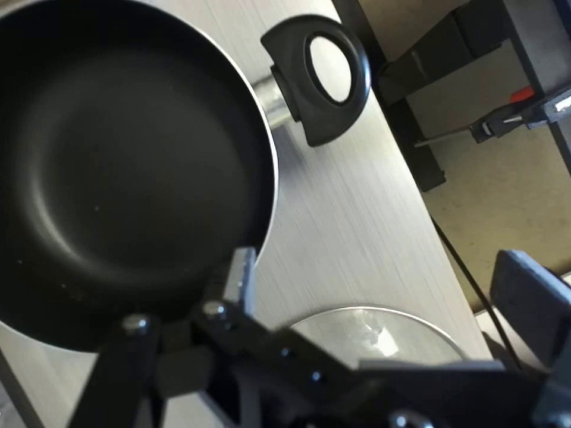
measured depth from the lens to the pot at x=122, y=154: 39 cm
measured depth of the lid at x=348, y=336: 40 cm
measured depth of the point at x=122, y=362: 9 cm
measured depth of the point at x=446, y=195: 135 cm
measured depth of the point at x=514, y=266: 15 cm
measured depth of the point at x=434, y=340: 40 cm
